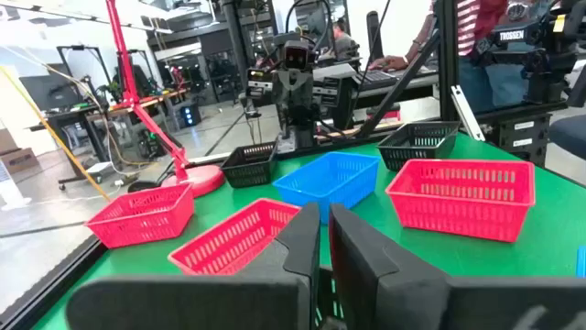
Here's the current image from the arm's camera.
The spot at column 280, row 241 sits 7.5 centimetres from the camera.
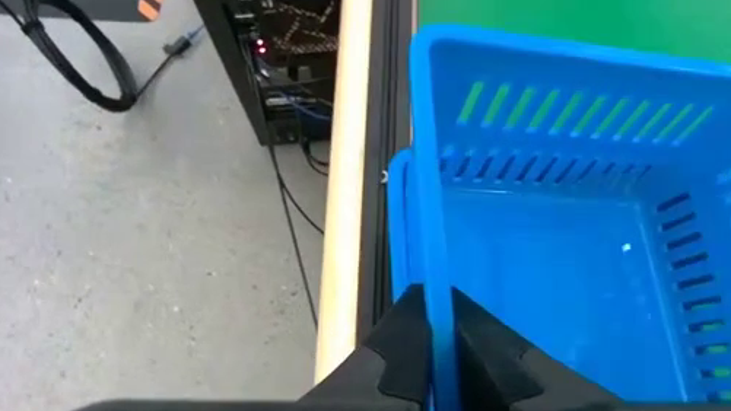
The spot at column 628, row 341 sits 15.6 centimetres from the camera.
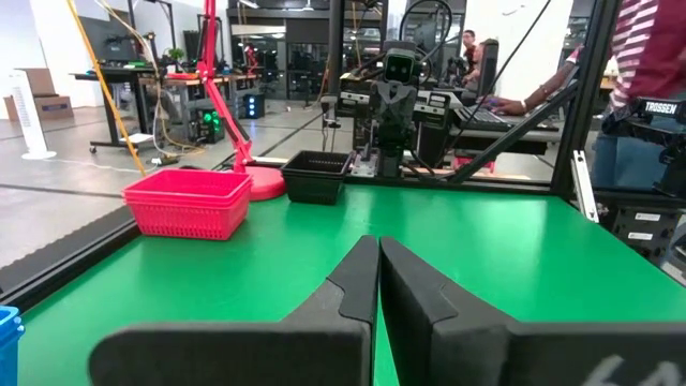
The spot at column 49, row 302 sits 35.3 centimetres from the camera.
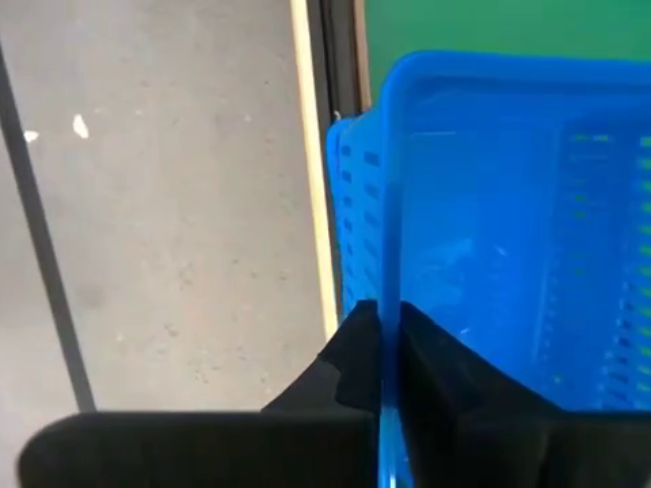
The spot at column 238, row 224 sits 117.9 centimetres from the camera.
